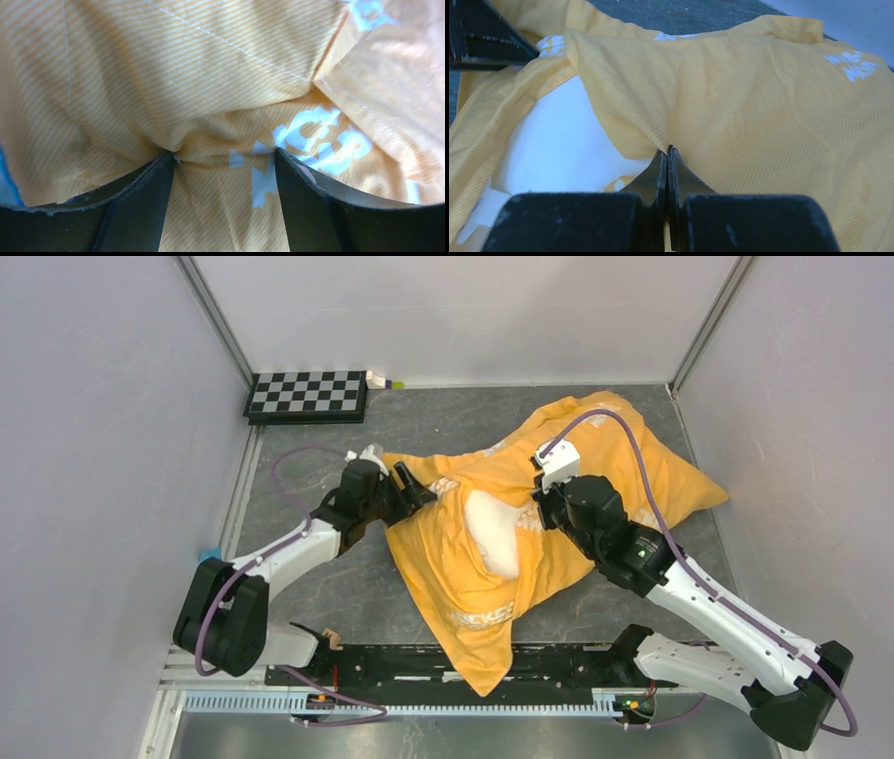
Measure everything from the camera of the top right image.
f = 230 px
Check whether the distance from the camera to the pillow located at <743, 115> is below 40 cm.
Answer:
yes
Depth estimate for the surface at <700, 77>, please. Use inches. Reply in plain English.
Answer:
The z-distance from the camera to the surface at <700, 77> is 9 in.
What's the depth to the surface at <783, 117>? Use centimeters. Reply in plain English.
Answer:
The camera sees the surface at <783, 117> at a depth of 22 cm.
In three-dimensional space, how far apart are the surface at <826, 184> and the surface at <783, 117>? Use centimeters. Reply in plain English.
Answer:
Between the surface at <826, 184> and the surface at <783, 117>, the distance is 7 cm.
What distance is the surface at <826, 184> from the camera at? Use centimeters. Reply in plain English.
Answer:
Seen from the camera, the surface at <826, 184> lies at a depth of 19 cm.
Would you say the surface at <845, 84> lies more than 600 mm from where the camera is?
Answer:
no
